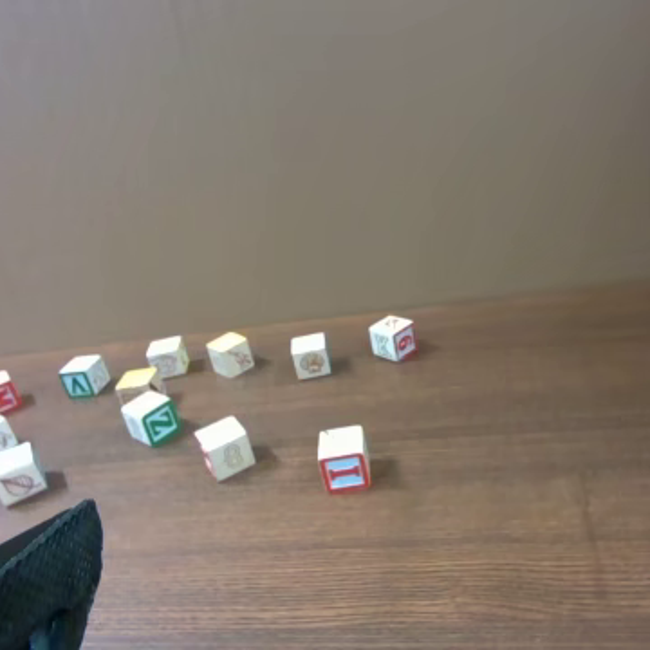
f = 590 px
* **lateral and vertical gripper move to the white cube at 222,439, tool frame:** left: 115 mm, down: 173 mm
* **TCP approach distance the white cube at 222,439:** 267 mm
